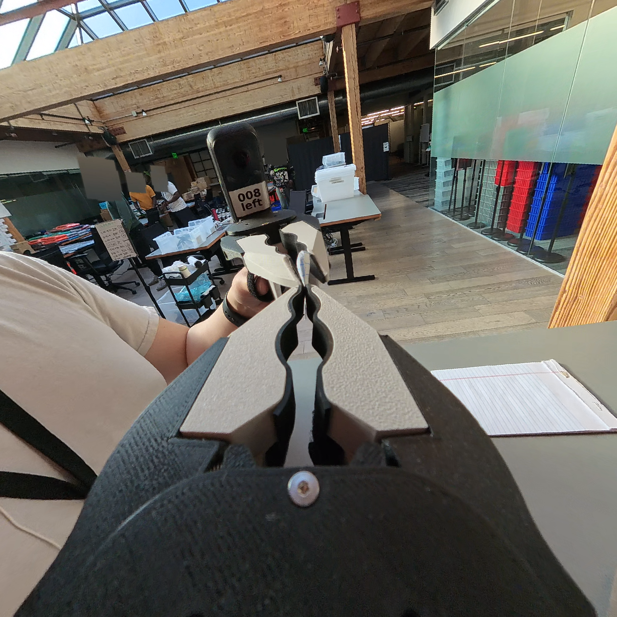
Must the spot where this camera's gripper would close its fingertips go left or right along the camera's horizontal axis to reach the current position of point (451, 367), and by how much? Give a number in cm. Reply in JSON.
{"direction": "right", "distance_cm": 26.4}

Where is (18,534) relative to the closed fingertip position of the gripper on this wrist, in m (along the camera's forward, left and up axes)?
(0.055, 0.232, -0.195)

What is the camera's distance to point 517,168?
295.3 cm

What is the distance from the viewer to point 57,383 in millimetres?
261

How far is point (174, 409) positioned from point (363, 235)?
15.632 ft

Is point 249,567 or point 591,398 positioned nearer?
point 249,567

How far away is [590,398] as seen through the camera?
0.378 m

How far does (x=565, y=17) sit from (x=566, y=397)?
10.977 ft

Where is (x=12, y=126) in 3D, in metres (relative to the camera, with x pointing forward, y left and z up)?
(4.954, 5.661, 3.484)

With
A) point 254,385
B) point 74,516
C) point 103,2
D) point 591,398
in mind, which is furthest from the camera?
point 103,2

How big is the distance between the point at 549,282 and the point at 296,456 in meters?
2.981

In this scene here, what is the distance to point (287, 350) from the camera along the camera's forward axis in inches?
4.17

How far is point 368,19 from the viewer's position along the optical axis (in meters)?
3.786

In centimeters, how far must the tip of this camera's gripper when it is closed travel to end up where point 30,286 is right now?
33.8

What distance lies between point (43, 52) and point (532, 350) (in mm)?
8318

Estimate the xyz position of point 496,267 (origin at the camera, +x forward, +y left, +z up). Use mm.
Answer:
(2763, -2008, 437)

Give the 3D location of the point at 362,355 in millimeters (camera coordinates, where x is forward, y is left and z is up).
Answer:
(87, -18, -16)

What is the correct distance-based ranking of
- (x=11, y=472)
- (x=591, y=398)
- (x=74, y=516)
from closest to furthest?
1. (x=11, y=472)
2. (x=74, y=516)
3. (x=591, y=398)

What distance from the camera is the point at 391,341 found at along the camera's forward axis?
3.66 inches

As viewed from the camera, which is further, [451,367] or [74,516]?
[451,367]

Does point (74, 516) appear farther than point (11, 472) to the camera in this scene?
Yes

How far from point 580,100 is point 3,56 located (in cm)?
831.8

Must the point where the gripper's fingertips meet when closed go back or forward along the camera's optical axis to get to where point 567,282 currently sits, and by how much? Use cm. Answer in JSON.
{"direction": "forward", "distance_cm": 62.7}

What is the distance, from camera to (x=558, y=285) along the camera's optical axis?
228.0cm

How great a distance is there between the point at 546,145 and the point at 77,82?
6.530 m

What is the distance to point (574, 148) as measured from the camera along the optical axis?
2.102 meters

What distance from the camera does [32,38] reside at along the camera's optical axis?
14.713 feet
